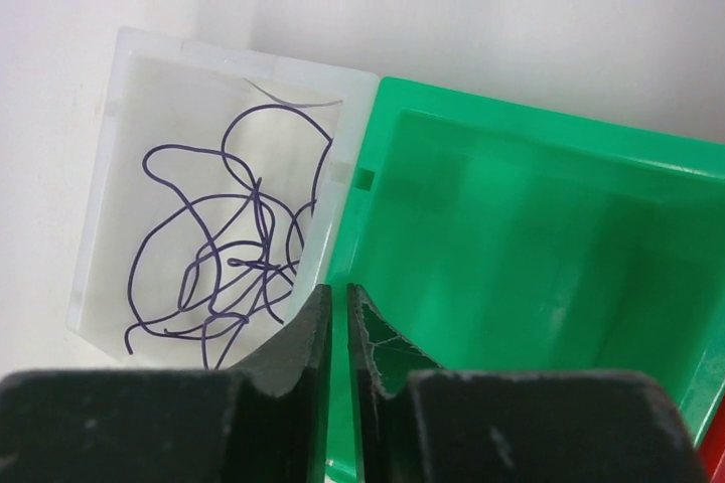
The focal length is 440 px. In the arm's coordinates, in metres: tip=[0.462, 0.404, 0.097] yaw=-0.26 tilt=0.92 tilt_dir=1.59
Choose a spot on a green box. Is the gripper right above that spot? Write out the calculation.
Green box: pixel (554, 238)
Where the gripper would land: (340, 291)
Offset right in the picture ≈ 0.074 m
Offset up in the picture ≈ 0.018 m
Picture right, in the arm's axes = (cos(yaw), sin(yaw)) = (cos(-0.26), sin(-0.26)) = (0.966, -0.257)
Picture up, in the arm's axes = (-sin(yaw), cos(yaw)) = (0.257, 0.966)
Move = offset right · picture right + offset up · picture up = 0.074 · (0.966, -0.257) + 0.018 · (0.257, 0.966) = (0.076, -0.002) m
Target = tip + move = (0.462, 0.404) + (0.076, -0.002) = (0.538, 0.402) m
Length of the move = √(0.076² + (-0.002)²) = 0.076 m
Lined up (within 0.02 m)? 0.076 ≥ 0.02, so no
